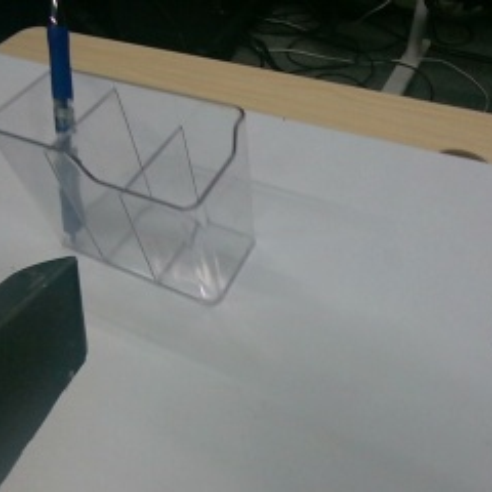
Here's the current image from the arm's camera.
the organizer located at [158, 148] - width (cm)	13.6
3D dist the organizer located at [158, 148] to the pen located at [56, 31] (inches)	3.2
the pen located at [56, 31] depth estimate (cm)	24.0
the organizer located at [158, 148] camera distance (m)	0.265
